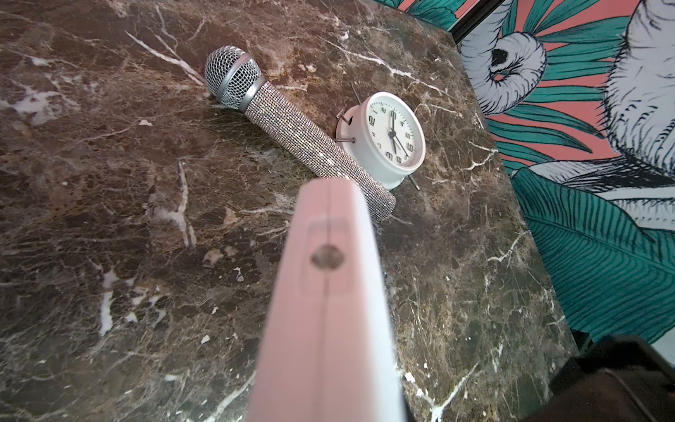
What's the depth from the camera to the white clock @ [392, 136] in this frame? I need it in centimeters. The depth is 32.5 centimeters.
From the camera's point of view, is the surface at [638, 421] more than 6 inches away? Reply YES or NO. NO
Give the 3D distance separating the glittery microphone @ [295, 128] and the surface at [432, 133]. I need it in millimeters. I get 297 millimeters.
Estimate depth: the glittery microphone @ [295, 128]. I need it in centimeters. Approximately 25.7 centimeters.
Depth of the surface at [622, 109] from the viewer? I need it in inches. 18.7 inches, roughly.
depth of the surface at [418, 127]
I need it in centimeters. The depth is 34.6 centimeters.
